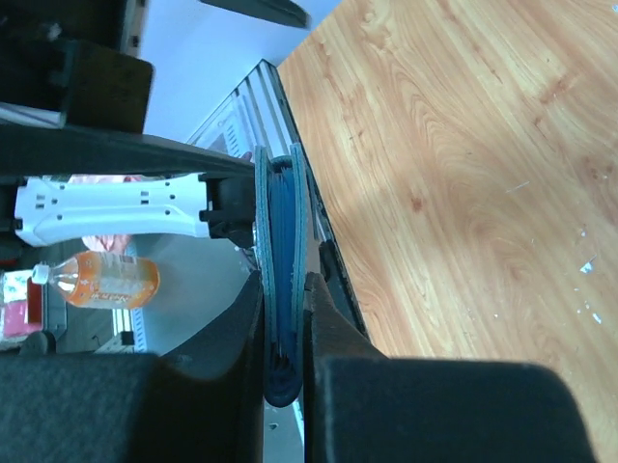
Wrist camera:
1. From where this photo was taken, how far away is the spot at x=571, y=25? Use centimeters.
38.6
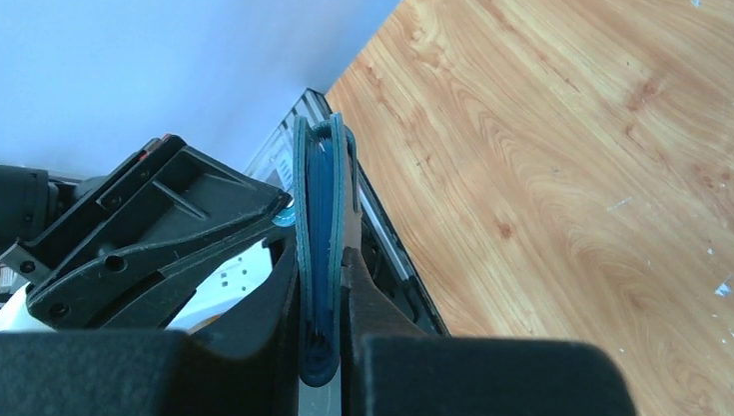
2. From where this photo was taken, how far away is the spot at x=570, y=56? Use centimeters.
42.6
